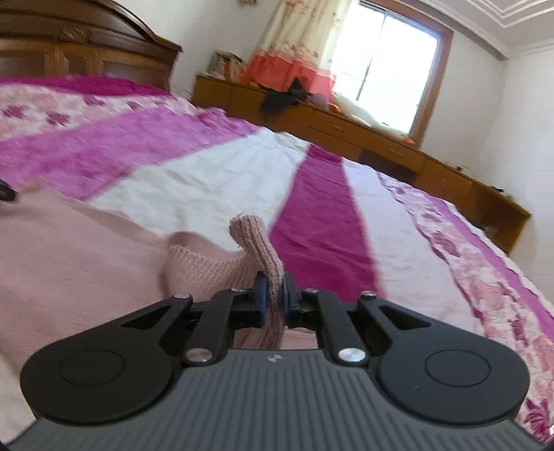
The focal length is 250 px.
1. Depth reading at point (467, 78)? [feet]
Approx. 6.6 feet.
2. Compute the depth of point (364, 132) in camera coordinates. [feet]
Approx. 7.1 feet.
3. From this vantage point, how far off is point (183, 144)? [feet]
Approx. 2.3 feet.
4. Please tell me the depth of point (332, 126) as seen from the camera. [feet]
Approx. 7.2 feet.
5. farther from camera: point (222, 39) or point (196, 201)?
Point (222, 39).
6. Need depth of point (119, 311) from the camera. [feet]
Approx. 0.6 feet.
